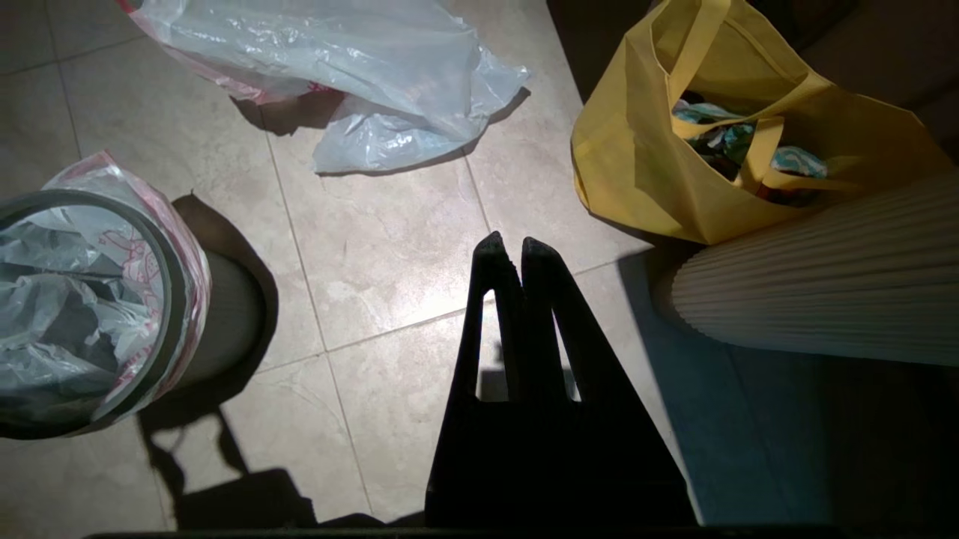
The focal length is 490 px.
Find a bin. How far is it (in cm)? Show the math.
Position in the image: (171, 284)
Endpoints: (47, 185), (148, 402)
Size in the image = √((148 − 47)² + (402 − 185)²) = 239 px
Real size ≈ 24.9 cm
Depth = focal length × real size / size in the image = 490 × 24.9 / 239 = 51.1 cm
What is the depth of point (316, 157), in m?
0.742
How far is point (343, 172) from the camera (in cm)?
78.4
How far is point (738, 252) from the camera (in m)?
0.528
